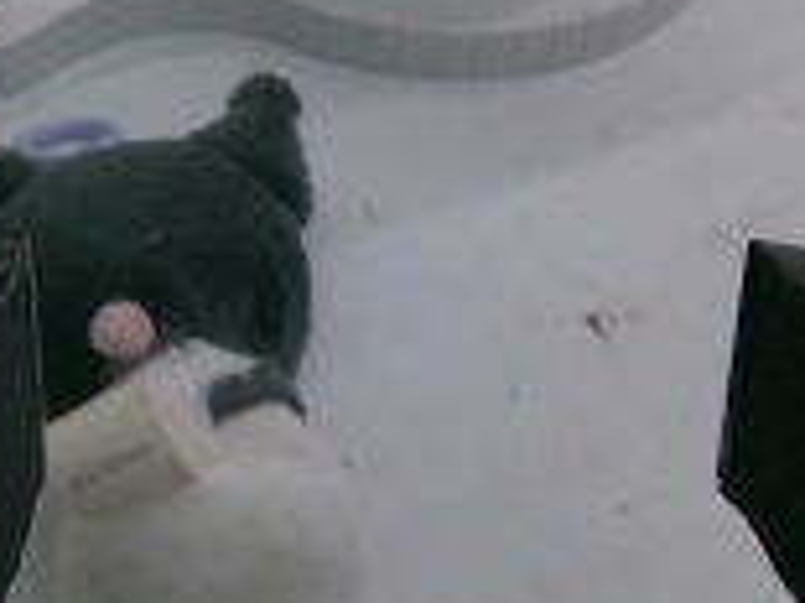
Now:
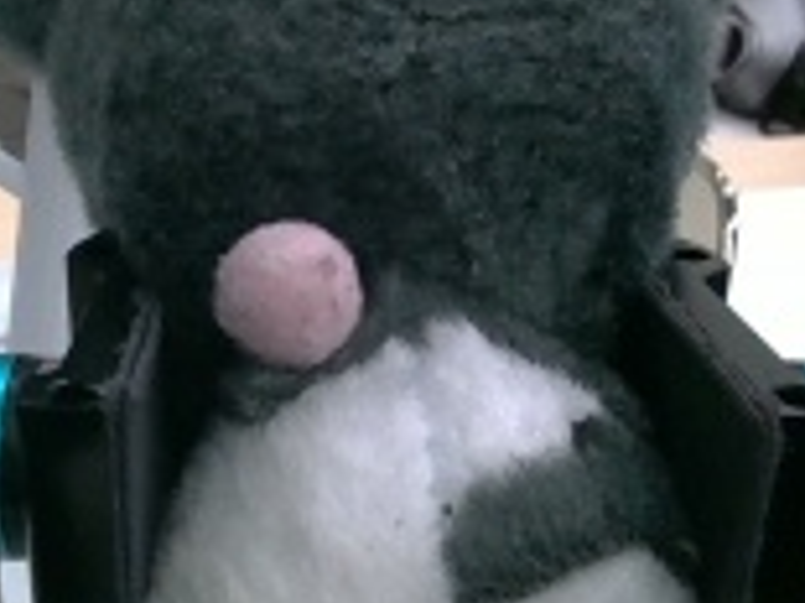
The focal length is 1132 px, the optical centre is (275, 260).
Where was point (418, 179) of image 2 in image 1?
moved
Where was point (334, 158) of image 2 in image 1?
moved
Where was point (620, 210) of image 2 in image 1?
on the gripper
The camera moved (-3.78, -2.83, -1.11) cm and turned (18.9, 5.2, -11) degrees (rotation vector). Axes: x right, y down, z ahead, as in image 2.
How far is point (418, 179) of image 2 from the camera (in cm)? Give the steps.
Same point in image 1: it moved, so can't triangulate
Estimated depth ≈ 7.8 cm
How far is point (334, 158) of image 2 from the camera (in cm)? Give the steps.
Same point in image 1: it moved, so can't triangulate
Estimated depth ≈ 7.8 cm
